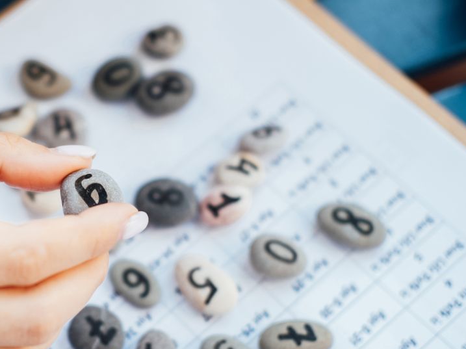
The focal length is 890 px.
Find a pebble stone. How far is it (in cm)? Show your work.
Location: (294, 340)
Endpoints: (258, 344), (331, 337)
Apparent size = √((331 − 258)² + (344 − 337)²) = 73 px
Physical size ≈ 2.4 cm
Depth = focal length × physical size / apparent size = 890 × 2.4 / 73 = 29.3 cm
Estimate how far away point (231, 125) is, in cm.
33.5
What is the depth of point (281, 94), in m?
0.337
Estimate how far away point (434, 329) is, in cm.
29.8
